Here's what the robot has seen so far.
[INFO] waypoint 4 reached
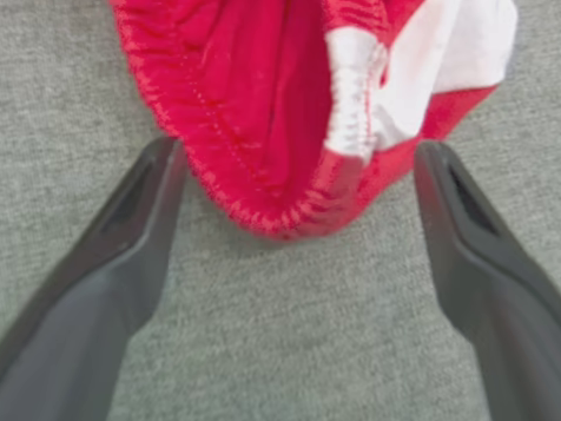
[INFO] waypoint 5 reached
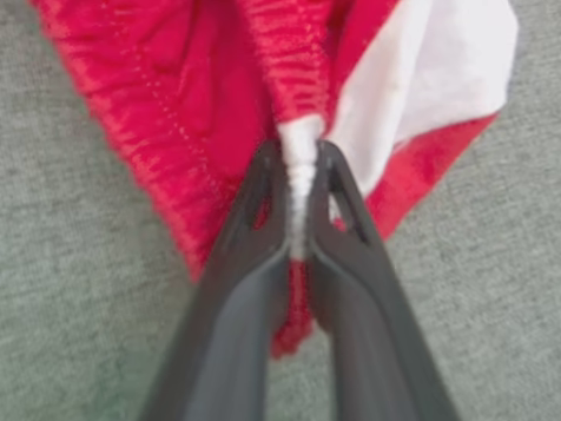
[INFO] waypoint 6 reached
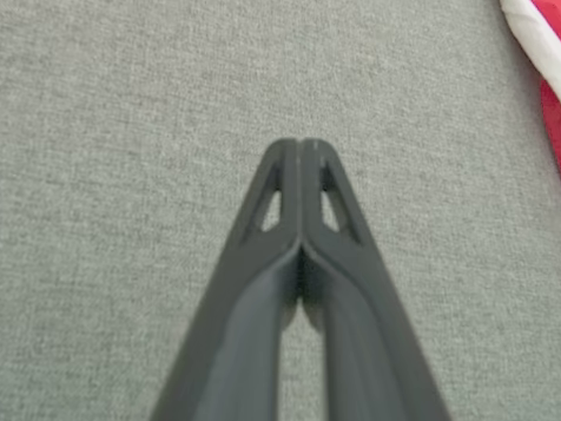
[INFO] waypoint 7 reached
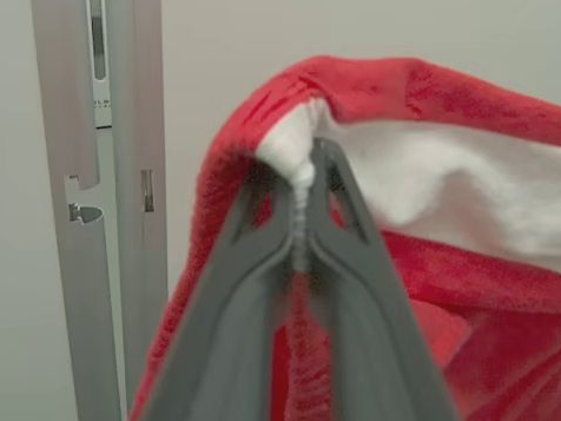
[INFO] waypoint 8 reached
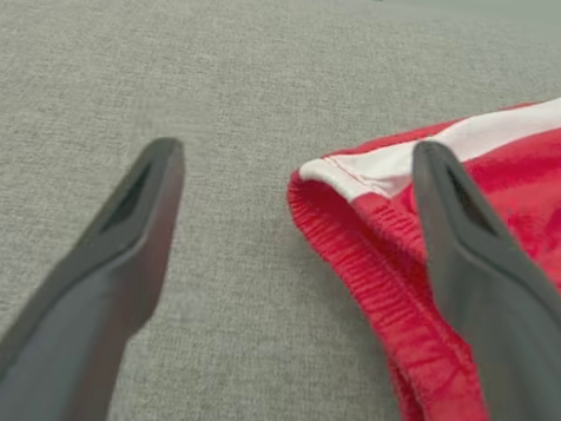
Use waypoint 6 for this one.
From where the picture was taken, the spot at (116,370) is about 5.9 inches away.
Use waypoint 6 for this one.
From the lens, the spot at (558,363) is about 8.6 inches away.
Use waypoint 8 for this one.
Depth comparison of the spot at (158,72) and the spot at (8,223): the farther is the spot at (158,72).
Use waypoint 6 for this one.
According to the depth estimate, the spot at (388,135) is 8.6 inches from the camera.
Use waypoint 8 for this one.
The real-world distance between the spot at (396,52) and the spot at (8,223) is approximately 8.6 inches.
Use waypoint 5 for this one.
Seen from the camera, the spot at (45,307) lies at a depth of 3.7 inches.
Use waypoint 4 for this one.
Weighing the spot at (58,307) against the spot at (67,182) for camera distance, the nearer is the spot at (58,307).
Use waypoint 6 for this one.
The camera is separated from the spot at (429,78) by 9.6 inches.
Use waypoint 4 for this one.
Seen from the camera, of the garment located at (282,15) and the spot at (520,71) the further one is the spot at (520,71).
